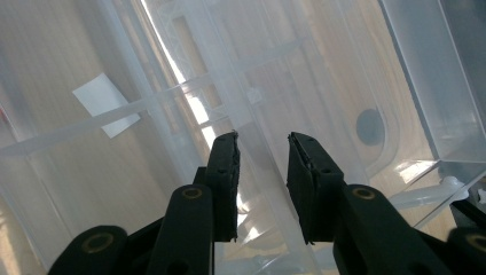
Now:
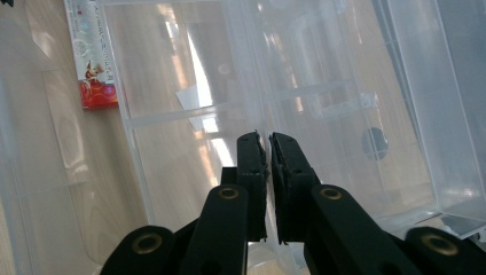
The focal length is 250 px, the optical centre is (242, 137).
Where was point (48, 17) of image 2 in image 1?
out of view
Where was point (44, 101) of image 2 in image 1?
out of view
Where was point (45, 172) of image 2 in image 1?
out of view
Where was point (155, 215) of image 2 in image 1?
hidden
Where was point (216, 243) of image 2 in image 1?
on the gripper
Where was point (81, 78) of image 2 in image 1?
out of view
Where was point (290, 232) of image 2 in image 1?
on the gripper
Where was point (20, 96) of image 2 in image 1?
out of view
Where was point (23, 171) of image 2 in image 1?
out of view
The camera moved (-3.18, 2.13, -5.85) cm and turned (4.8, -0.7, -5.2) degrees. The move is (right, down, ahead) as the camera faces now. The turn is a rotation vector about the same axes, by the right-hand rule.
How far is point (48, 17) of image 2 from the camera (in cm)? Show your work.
Match in image 1: out of view, so can't triangulate
Depth by eye ≈ 26.1 cm
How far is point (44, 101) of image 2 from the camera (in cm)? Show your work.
Match in image 1: out of view, so can't triangulate
Depth by eye ≈ 25.2 cm
